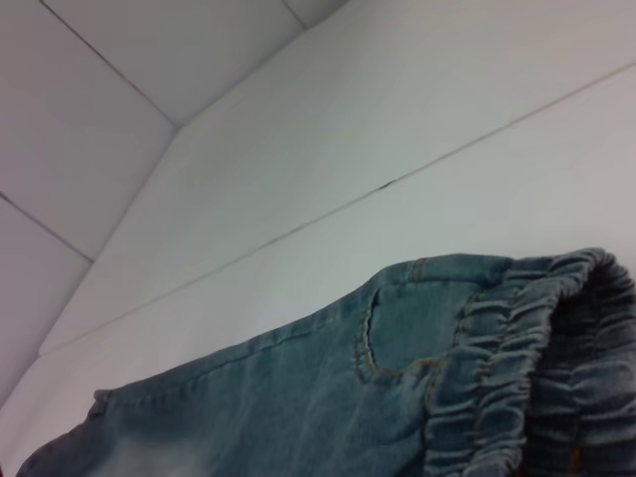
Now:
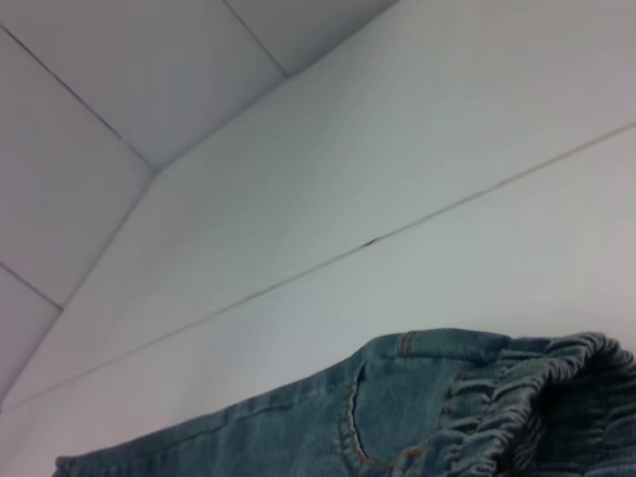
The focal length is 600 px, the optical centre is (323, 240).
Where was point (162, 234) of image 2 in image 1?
[186, 187]
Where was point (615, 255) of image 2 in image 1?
[618, 187]
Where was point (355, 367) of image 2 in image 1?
[368, 294]
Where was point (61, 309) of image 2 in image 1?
[92, 262]
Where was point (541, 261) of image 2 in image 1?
[548, 196]
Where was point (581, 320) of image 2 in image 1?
[583, 247]
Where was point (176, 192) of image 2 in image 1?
[198, 147]
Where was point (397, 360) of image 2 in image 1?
[408, 285]
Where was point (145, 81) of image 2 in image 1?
[165, 37]
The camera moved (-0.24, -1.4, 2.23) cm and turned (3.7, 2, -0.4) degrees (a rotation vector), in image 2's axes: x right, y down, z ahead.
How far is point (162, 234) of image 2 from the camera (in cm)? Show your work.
Match in image 1: (186, 187)
Lens distortion: small
With the camera's turn undone = (186, 187) rotated by (-3.7, -2, 0.4) degrees = (165, 225)
Parallax in y = 225 - 234 = -9 px, too small to triangulate
Depth by eye ≈ 95.5 cm
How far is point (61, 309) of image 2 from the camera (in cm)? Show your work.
Match in image 1: (92, 262)
Lens distortion: small
With the camera's turn undone = (92, 262) rotated by (-3.7, -2, 0.4) degrees = (66, 300)
Parallax in y = 300 - 309 = -9 px, too small to triangulate
Depth by eye ≈ 104.1 cm
